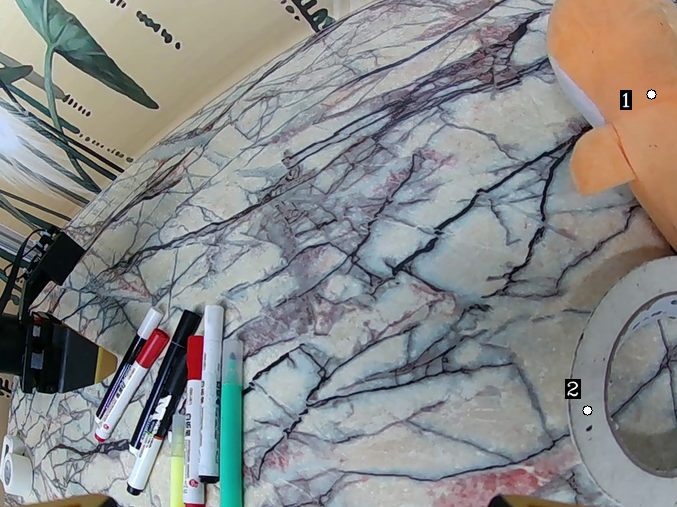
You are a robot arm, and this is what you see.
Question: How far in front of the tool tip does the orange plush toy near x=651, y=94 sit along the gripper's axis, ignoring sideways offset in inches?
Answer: 4.1 inches.

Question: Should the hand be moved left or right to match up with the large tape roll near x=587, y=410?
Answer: Right.

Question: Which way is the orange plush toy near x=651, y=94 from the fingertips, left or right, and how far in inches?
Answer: 6.3 inches right.

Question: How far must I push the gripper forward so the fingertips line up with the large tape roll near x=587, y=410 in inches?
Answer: 1.9 inches.

